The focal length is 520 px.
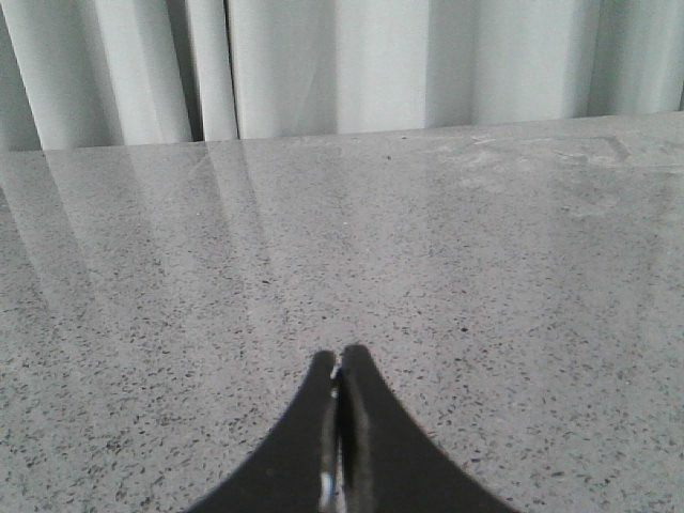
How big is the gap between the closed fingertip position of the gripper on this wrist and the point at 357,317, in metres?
0.171

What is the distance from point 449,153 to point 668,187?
7.87 inches

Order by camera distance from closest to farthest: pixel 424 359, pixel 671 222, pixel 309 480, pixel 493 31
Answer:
pixel 309 480, pixel 424 359, pixel 671 222, pixel 493 31

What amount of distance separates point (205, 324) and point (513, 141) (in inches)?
16.08

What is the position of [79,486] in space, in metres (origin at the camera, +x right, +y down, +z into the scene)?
(-0.098, 0.091, 0.200)

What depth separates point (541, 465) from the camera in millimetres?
194

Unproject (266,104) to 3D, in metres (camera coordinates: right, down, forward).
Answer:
(-0.087, -0.170, 0.642)

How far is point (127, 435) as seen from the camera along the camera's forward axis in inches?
8.72

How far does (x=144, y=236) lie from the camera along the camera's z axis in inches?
16.09

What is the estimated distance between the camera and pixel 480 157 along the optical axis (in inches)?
20.68

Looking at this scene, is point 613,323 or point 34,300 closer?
point 613,323

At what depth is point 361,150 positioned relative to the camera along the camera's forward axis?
58.2cm

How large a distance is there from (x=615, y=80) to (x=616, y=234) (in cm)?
36.6

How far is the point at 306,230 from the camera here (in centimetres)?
39.8

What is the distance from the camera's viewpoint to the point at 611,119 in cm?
61.7

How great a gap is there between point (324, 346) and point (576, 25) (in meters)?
0.513

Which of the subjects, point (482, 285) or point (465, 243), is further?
point (465, 243)

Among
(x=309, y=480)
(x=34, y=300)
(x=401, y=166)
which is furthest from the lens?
(x=401, y=166)

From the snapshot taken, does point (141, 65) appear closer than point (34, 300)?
No

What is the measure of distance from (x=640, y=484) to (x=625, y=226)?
0.224 m

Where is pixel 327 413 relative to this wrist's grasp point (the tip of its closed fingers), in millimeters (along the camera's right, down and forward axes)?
(-5, -5, -31)

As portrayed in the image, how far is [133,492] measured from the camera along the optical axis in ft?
0.643

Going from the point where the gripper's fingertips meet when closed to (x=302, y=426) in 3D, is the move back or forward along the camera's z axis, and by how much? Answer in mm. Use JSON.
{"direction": "back", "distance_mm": 36}

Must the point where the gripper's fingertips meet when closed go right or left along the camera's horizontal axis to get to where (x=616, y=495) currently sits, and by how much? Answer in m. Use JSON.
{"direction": "right", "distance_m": 0.091}

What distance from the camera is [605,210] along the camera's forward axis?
15.38 inches

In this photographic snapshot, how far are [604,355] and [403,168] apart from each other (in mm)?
304

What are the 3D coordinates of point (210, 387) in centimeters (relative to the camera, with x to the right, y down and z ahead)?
(-6.0, 6.6, 24.5)
